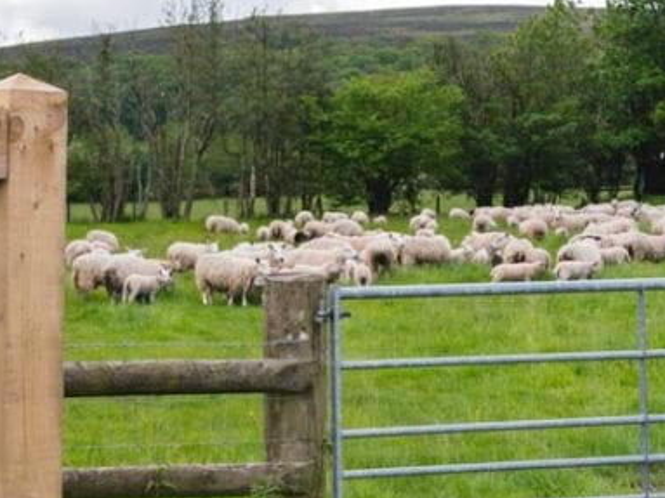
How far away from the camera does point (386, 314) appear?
18.0 m

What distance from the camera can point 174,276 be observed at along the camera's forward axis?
24.7 meters

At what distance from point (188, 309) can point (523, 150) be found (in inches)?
1842

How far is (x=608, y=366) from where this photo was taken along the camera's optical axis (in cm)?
1483

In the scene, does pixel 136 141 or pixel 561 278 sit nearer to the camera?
pixel 561 278

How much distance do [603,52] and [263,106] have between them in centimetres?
1908

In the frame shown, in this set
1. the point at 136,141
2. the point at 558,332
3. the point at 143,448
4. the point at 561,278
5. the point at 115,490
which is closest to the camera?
the point at 115,490

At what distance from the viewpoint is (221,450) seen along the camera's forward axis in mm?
9551

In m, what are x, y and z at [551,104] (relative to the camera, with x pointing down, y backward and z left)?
(-6.82, -66.27, -10.22)

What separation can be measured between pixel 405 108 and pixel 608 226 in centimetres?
2781

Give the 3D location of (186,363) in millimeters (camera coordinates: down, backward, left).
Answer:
(525, -6341, 670)

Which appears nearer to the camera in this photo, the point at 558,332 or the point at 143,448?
the point at 143,448

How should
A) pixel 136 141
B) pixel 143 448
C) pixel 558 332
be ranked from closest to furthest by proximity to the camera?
pixel 143 448 → pixel 558 332 → pixel 136 141

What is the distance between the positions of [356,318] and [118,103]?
130ft

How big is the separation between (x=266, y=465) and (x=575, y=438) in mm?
5283

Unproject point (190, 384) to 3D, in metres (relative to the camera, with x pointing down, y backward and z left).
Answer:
(0.61, -6.27, 0.65)

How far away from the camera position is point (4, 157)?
5097 mm

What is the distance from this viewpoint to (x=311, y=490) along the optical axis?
652 centimetres

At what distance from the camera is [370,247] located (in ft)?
86.1

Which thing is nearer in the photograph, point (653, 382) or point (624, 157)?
point (653, 382)

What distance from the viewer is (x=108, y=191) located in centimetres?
5438

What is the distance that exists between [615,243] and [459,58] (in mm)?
42646

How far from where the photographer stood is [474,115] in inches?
2605
